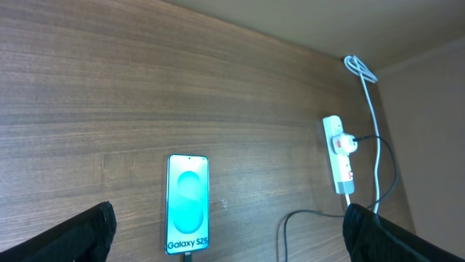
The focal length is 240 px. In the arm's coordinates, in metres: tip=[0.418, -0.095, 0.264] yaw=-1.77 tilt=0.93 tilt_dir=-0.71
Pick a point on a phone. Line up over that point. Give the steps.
Phone: at (187, 197)
Going straight down, the gripper lands at: (118, 209)
Gap right in the picture ~ 0.097 m
Gap up in the picture ~ 0.019 m
Picture right, in the arm's axes = (cos(yaw), sin(yaw)) = (cos(-1.77), sin(-1.77)) = (-0.198, -0.980)
Picture up, in the arm's axes = (-sin(yaw), cos(yaw)) = (0.980, -0.198)
Move = gap right * picture right + gap up * picture up = 0.097 * (-0.198, -0.980) + 0.019 * (0.980, -0.198) = (-0.001, -0.099) m
New position = tip + move = (0.418, -0.095) + (-0.001, -0.099) = (0.417, -0.194) m
Length of the move = sqrt((-0.001)**2 + (-0.099)**2) = 0.099 m
Lined up before moving (within 0.02 m)? 0.099 >= 0.02, so no
